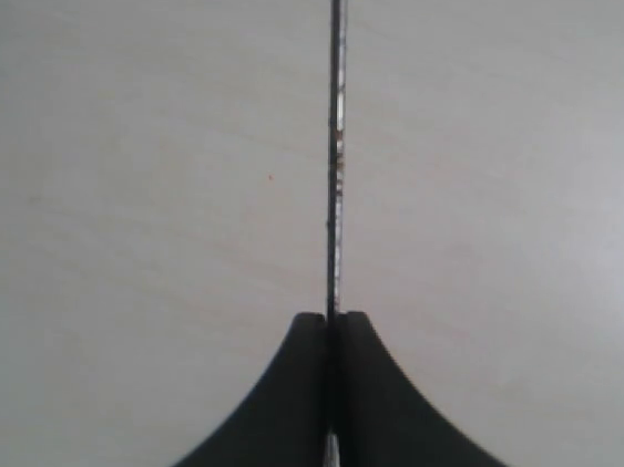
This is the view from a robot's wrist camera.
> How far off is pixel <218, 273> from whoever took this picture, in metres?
0.249 metres
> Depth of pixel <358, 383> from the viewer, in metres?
0.088 metres
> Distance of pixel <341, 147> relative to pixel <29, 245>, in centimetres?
13.8 centimetres
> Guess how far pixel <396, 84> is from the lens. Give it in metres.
0.221 metres
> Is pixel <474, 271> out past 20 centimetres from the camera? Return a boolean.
true
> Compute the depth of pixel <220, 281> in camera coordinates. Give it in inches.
9.9 inches
